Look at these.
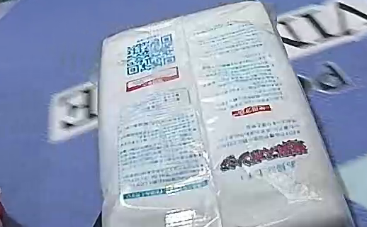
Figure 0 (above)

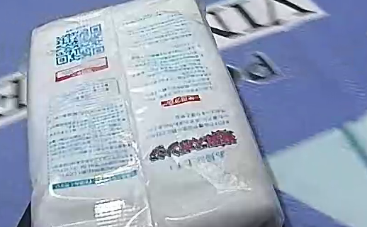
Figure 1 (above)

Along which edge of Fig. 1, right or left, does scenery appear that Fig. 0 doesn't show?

right

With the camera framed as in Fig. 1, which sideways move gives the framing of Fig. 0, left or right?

left

